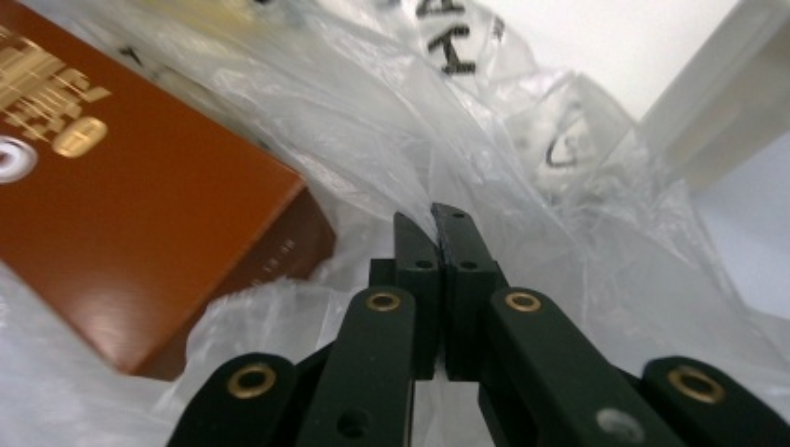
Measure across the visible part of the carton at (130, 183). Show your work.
Actual span ≈ 5.8 cm
Edge pixels: (54, 309), (181, 102)
Span in the image = √((181 − 54)² + (309 − 102)²) = 243 px
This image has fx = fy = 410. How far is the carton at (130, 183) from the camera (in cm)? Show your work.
Distance from the camera = focal length × actual span / span in the image = 410 × 5.8 / 243 = 9.8 cm
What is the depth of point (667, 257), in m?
0.114
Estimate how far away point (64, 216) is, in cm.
9.9
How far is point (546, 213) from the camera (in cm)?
12.6
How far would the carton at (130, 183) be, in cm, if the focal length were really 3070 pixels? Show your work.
Distance from the camera = focal length × actual span / span in the image = 3070 × 5.8 / 243 = 73.3 cm
